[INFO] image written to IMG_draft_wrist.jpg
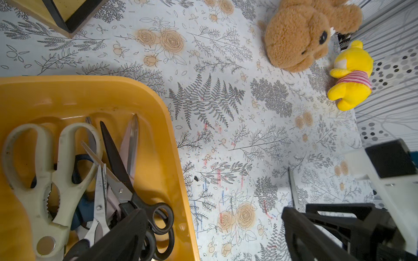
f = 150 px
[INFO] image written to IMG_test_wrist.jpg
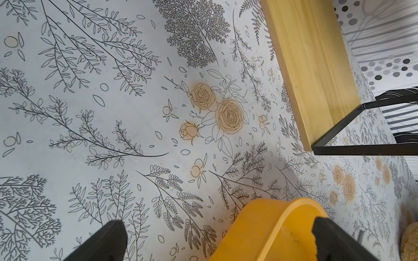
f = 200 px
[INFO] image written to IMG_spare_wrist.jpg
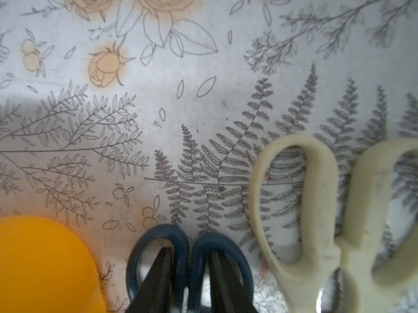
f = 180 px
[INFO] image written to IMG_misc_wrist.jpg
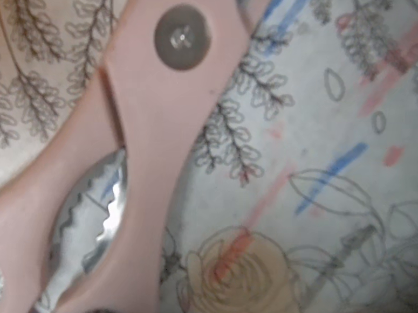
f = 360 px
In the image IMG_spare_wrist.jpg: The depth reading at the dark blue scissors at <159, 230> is 91 mm.
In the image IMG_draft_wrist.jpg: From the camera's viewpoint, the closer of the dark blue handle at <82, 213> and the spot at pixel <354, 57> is the dark blue handle at <82, 213>.
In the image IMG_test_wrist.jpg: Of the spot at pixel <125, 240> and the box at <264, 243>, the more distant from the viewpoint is the box at <264, 243>.
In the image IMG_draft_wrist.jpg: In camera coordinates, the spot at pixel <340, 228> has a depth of 164 mm.
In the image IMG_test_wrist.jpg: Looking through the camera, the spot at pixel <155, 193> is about 187 mm away.
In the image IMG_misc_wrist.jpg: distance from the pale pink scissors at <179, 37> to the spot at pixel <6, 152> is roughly 50 mm
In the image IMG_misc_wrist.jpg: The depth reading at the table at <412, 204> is 96 mm.
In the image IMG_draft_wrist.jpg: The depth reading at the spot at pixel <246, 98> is 307 mm.
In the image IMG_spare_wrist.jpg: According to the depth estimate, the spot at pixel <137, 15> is 86 mm from the camera.
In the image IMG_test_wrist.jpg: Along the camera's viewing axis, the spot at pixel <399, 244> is 450 mm out.
